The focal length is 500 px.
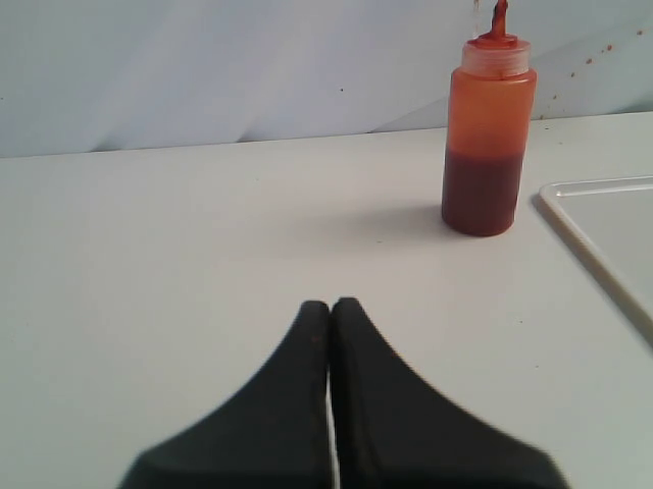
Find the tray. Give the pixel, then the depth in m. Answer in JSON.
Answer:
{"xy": [601, 219], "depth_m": 0.470}

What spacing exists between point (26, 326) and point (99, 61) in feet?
1.15

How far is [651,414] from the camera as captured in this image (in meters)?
0.29

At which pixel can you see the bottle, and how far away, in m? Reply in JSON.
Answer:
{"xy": [488, 132], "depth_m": 0.417}

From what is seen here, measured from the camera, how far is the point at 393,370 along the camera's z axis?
0.09 metres

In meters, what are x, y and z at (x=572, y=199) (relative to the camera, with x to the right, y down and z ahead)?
(0.248, -0.023, 0.506)

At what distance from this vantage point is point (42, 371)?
0.35 m

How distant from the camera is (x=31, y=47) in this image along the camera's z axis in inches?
23.34

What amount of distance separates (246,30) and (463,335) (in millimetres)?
439

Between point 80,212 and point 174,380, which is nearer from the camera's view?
point 174,380

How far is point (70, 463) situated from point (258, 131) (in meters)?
0.47

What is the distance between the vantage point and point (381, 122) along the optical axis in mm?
682

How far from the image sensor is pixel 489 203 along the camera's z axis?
0.45m

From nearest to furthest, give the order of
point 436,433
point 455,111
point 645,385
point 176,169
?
point 436,433 < point 645,385 < point 455,111 < point 176,169

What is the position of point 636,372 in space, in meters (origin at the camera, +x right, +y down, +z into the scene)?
(0.197, 0.096, 0.321)

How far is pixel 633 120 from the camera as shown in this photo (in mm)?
665

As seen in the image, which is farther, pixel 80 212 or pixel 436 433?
pixel 80 212

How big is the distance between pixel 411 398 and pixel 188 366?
0.983 feet

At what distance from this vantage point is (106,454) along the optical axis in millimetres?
294
